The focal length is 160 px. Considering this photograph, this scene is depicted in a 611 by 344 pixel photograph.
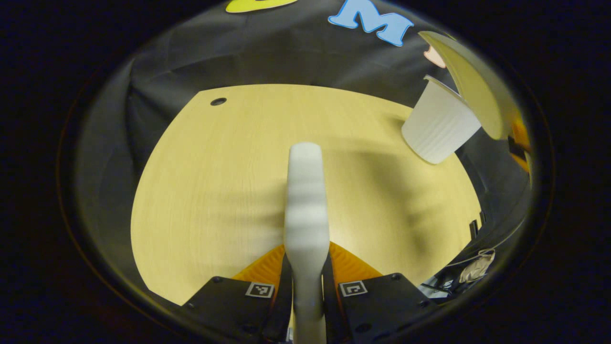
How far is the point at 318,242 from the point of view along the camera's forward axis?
10.4cm

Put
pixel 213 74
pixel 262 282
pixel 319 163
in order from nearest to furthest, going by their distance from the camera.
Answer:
pixel 262 282
pixel 319 163
pixel 213 74

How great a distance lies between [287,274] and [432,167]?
495mm

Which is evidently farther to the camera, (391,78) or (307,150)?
(391,78)

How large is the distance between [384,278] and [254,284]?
8.1cm

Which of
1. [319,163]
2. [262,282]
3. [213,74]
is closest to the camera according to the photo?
[262,282]

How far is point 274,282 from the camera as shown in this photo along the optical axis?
76 mm

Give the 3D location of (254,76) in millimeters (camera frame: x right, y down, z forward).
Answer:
(-188, -402, 431)

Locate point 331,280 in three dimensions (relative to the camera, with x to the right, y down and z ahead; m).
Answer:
(0.018, 0.081, 0.078)

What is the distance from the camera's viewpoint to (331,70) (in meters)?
0.439

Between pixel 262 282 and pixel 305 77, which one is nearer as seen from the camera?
pixel 262 282

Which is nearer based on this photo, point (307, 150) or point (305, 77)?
point (307, 150)

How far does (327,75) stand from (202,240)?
0.660 metres

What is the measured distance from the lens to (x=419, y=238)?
0.225m

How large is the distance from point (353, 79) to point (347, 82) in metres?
0.031

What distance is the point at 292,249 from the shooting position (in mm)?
102

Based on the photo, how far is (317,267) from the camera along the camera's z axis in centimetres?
9.7

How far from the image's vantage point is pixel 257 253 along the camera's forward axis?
0.623 ft

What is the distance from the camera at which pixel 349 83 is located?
496 mm

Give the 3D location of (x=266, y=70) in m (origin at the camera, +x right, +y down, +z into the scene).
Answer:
(-0.141, -0.417, 0.415)

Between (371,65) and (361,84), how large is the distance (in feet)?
0.373

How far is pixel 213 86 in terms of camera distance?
0.418 metres

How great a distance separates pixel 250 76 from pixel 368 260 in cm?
68.0
